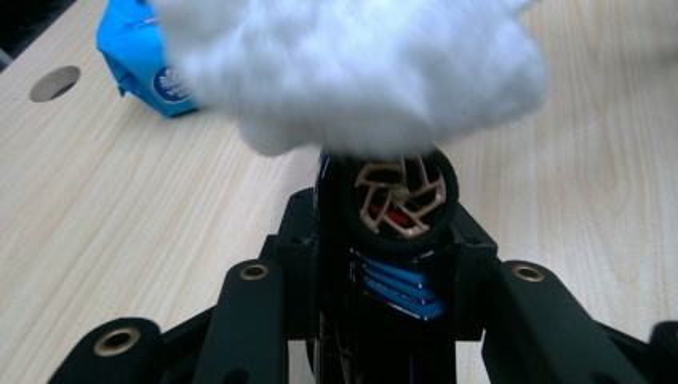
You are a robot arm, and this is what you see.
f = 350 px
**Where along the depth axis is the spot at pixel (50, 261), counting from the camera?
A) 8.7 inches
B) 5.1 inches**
A) 8.7 inches

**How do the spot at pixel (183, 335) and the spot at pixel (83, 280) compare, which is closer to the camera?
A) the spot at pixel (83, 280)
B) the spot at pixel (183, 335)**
B) the spot at pixel (183, 335)

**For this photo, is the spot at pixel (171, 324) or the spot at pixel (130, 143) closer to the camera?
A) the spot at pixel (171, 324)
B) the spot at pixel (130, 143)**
A) the spot at pixel (171, 324)

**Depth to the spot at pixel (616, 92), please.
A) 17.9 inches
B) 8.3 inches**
B) 8.3 inches

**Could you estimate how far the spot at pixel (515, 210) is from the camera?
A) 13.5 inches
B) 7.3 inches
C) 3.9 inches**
B) 7.3 inches

